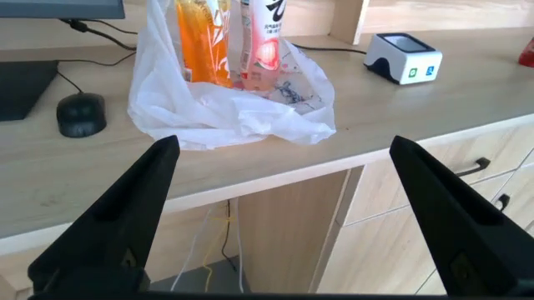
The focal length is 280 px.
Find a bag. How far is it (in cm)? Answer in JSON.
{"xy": [215, 116], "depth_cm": 29.7}
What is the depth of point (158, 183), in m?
0.10
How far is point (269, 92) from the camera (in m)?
0.44
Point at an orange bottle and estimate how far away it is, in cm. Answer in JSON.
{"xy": [203, 13], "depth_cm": 32.3}
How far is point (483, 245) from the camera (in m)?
0.07
